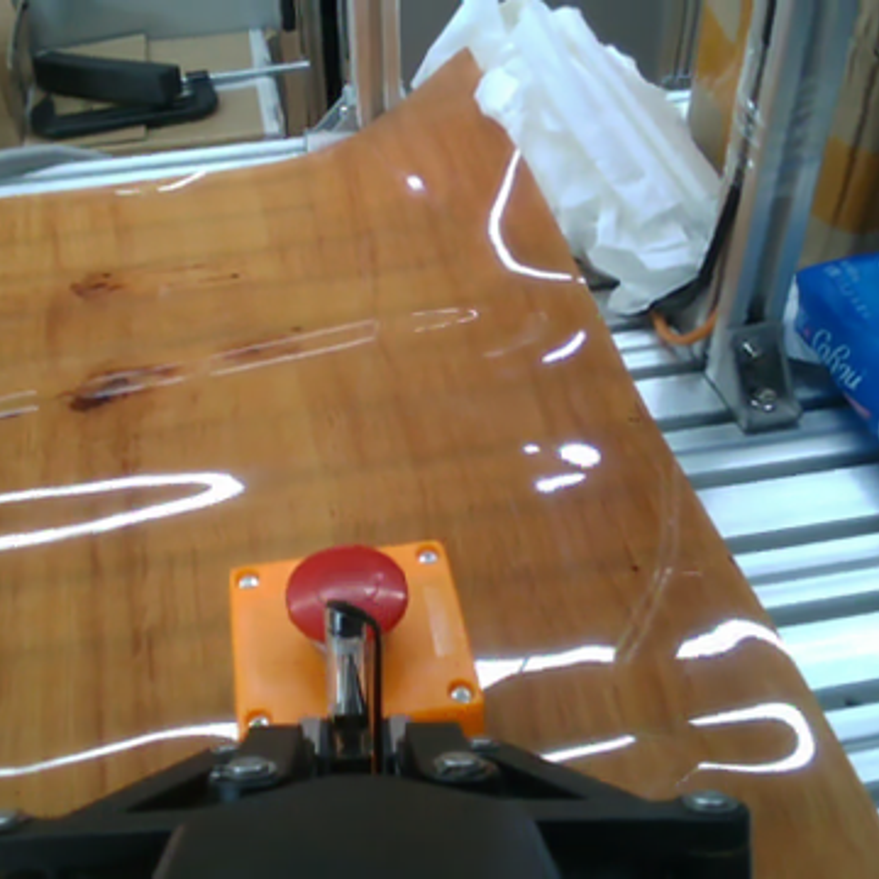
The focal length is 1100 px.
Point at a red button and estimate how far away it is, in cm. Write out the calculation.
Location: (352, 575)
Edges: (286, 599), (407, 585)
Size in pixels = sqrt((407 - 286)**2 + (599 - 585)**2) = 122 px
Actual size ~ 3.9 cm
Depth = focal length * actual size / size in pixels = 1100 * 3.9 / 122 = 35.2 cm
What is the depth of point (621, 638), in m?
0.437
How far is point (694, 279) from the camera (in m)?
0.581
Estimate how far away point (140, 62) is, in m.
1.825
